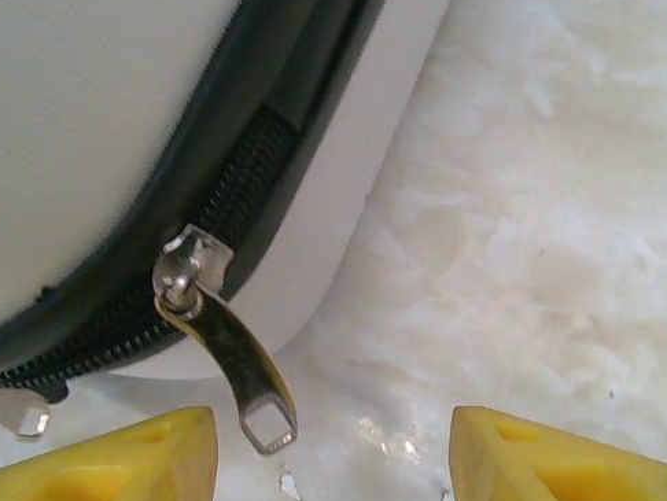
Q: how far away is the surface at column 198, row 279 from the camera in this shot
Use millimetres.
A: The camera is 79 mm from the surface at column 198, row 279.
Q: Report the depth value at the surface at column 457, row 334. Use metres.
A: I'd say 0.182 m.
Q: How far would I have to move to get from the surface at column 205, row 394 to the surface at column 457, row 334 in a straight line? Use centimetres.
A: Around 9.1 cm, point to point.
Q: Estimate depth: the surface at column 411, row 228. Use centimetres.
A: 19.8 cm.
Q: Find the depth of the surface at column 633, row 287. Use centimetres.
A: 17.4 cm from the camera.
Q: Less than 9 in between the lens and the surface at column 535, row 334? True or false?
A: true
